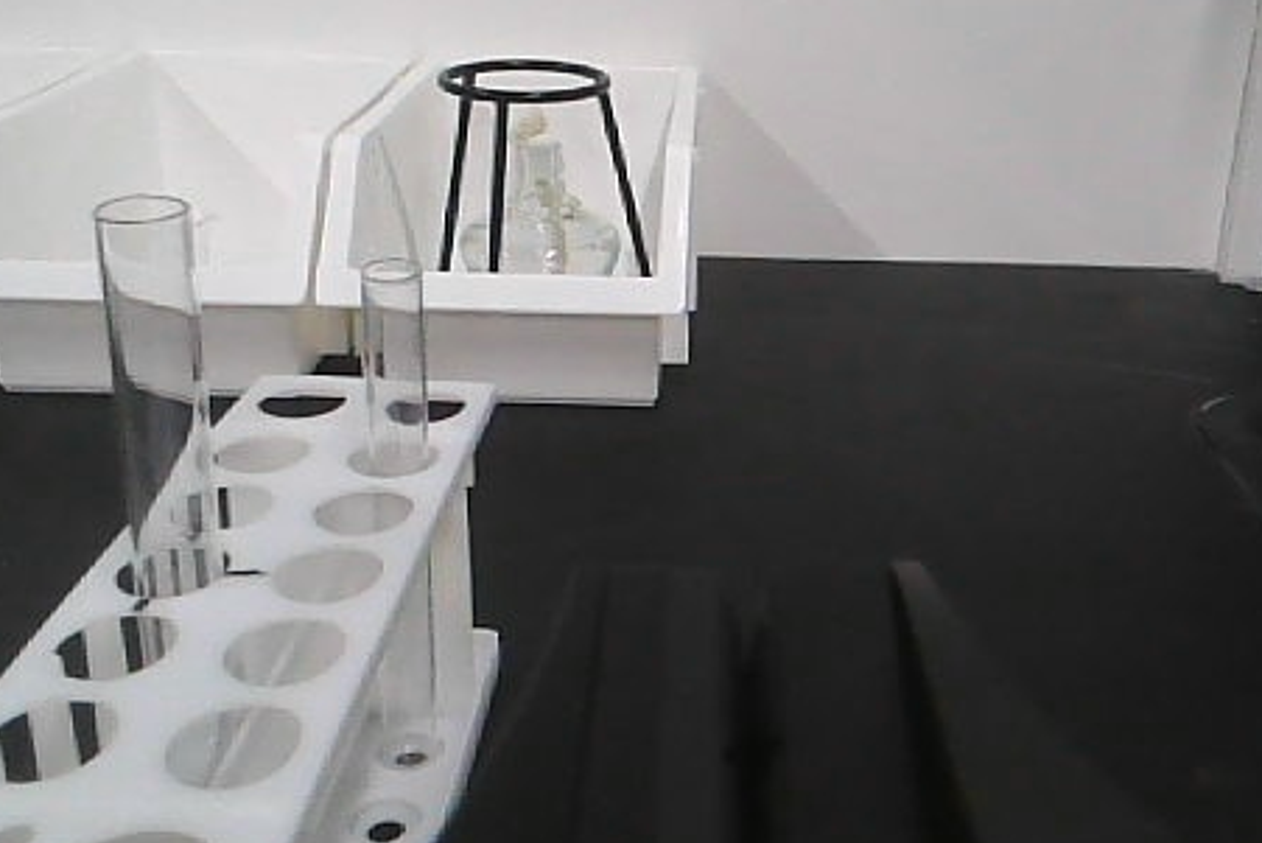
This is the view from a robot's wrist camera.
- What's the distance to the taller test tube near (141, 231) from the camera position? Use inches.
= 10.8
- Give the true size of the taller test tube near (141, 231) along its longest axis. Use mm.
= 86
